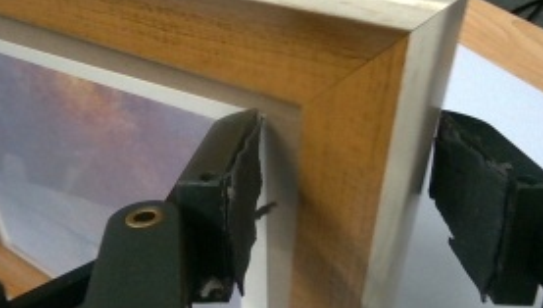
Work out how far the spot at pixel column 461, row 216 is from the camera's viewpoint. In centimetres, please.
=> Roughly 8.1 cm
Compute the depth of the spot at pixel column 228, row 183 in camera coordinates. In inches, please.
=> Roughly 2.8 in
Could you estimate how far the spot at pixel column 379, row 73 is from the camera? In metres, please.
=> Roughly 0.075 m
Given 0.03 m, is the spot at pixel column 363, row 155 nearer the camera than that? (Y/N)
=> N
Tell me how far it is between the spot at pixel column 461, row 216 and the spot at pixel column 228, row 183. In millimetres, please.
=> Roughly 46 mm
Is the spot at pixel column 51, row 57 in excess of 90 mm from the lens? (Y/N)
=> Y
